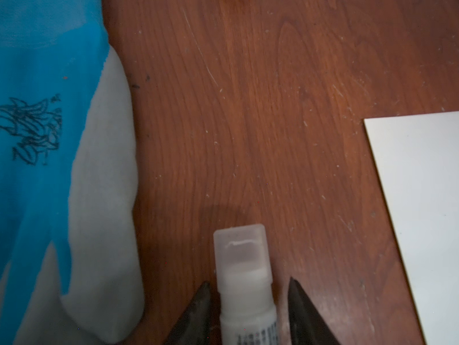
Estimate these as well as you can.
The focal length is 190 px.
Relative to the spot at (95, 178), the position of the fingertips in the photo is lower.
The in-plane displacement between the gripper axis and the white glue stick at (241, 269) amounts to 0.3 centimeters to the left and 1.8 centimeters up.
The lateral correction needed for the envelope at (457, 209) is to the right.
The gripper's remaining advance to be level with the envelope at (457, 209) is 5.0 centimeters.
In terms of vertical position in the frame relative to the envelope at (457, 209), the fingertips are further down.
